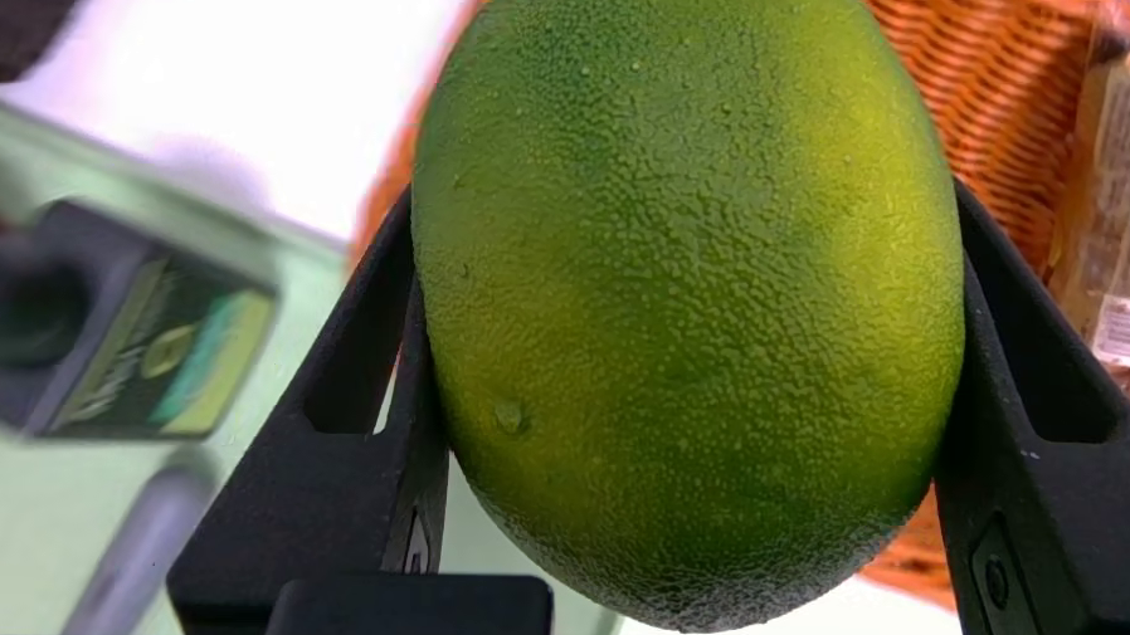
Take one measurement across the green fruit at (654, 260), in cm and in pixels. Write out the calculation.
True size ≈ 6.1 cm
Endpoints: (427, 304), (954, 204)
Size in the image = √((954 - 427)² + (304 - 204)²) = 536 px
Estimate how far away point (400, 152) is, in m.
0.25
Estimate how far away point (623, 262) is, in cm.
8.0
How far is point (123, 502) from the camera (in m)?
0.30
